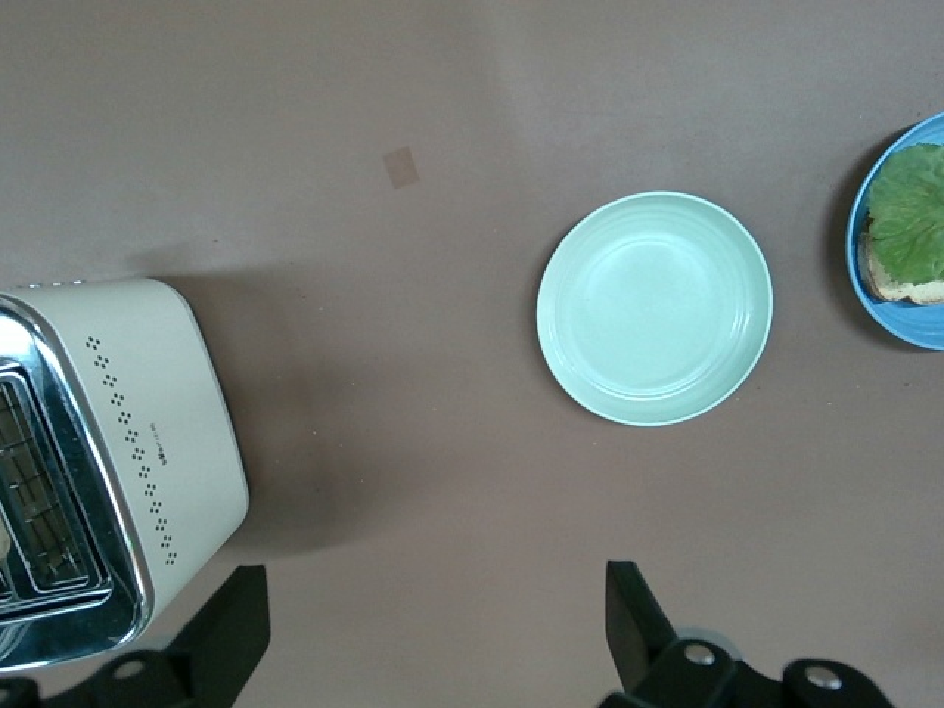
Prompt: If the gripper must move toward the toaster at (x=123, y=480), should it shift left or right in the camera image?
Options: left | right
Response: left

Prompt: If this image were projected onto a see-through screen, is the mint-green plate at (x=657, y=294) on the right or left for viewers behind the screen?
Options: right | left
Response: left

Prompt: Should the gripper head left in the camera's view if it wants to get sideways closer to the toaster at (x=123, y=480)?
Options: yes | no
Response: yes

